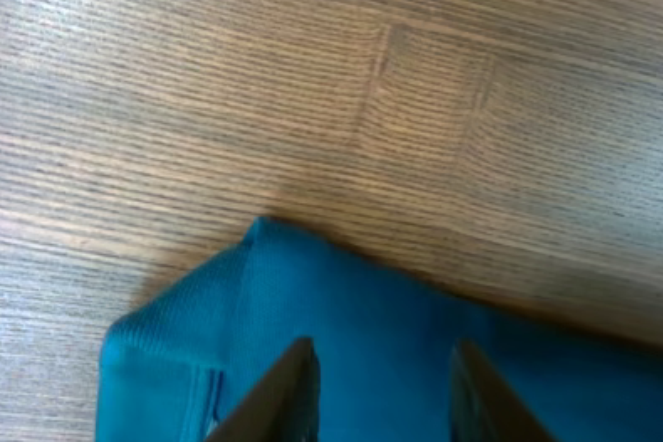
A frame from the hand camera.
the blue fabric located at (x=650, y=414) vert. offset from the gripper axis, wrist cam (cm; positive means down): +9.7
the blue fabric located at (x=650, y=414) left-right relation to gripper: right
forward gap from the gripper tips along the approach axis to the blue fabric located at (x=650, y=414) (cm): 7.0
